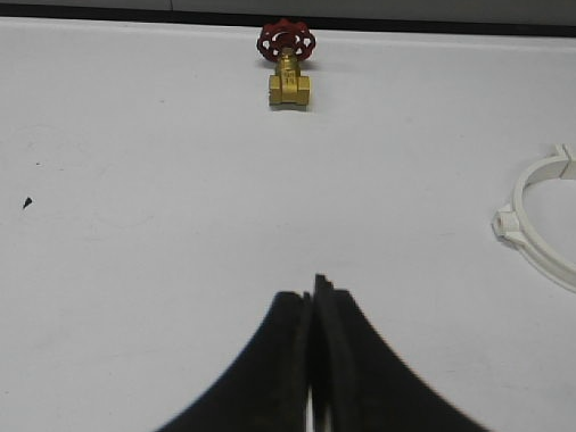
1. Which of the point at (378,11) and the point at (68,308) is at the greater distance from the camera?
the point at (378,11)
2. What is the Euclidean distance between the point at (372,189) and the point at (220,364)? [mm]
179 mm
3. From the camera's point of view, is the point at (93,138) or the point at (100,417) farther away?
the point at (93,138)
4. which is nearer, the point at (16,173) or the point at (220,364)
the point at (220,364)
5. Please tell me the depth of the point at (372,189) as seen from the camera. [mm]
429 mm
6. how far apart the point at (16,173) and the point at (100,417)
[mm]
199 mm
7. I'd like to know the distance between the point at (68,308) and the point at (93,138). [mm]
151 mm
